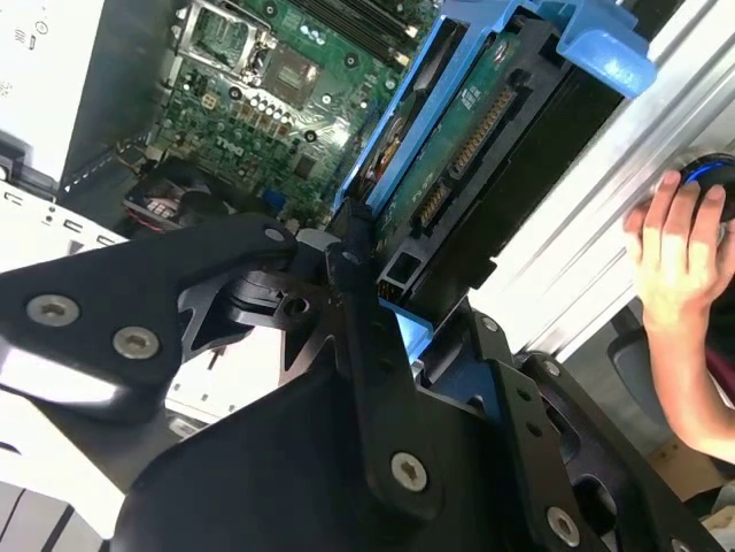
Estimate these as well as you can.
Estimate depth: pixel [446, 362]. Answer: Roughly 0.124 m from the viewpoint.
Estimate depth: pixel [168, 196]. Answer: Roughly 0.335 m from the viewpoint.
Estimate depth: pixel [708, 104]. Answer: Roughly 0.416 m from the viewpoint.
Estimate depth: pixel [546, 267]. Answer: Roughly 0.513 m from the viewpoint.
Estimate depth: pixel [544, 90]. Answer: Roughly 0.100 m from the viewpoint.
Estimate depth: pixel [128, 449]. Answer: Roughly 0.062 m from the viewpoint.
